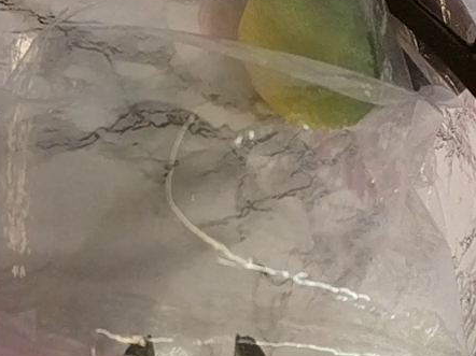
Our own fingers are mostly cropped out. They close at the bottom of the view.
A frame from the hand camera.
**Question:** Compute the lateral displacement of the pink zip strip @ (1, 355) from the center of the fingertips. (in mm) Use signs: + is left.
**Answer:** 57

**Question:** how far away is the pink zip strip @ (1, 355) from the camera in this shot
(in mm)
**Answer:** 88

